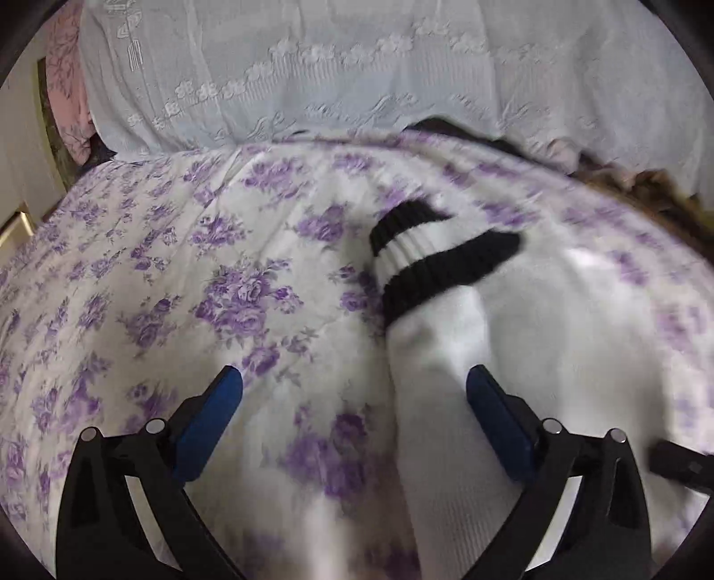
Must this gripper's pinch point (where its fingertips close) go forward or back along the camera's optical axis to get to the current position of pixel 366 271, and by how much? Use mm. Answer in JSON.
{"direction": "forward", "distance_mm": 52}

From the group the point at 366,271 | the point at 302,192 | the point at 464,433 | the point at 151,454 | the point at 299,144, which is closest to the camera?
the point at 151,454

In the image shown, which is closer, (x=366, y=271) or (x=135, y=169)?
(x=366, y=271)

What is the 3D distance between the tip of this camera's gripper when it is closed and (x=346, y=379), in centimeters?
0.9

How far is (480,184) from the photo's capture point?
254mm

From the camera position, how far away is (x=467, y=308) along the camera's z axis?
0.125m

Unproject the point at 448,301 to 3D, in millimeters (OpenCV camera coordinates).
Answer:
(46, 4, 128)

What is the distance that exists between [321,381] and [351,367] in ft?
0.057

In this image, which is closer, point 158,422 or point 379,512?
point 158,422

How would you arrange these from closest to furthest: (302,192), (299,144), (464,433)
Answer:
(464,433) → (302,192) → (299,144)

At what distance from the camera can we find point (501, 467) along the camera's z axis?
0.236ft

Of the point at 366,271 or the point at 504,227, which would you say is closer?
the point at 366,271

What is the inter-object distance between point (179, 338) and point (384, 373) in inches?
5.03

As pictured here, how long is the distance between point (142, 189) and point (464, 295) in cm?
48.7

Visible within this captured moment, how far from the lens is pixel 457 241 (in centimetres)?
15.2

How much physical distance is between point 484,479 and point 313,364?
0.318 ft

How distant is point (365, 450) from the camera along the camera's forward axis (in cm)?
10.9

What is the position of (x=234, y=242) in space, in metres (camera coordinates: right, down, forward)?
(-0.101, -0.044, 0.214)

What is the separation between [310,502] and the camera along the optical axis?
8.9 centimetres

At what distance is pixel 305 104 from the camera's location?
0.378 meters

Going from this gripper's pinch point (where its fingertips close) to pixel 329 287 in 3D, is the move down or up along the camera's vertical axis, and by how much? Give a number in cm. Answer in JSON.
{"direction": "up", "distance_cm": 3.9}

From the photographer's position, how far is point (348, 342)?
0.148 metres

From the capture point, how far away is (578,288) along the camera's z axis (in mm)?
122

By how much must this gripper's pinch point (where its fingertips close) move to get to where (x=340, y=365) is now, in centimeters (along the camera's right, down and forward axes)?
(-0.7, 0.2, 0.7)

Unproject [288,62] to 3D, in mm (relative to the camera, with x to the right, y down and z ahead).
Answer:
(-105, -379, 321)

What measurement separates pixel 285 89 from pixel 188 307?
1.324 ft

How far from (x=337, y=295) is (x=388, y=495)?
0.117m
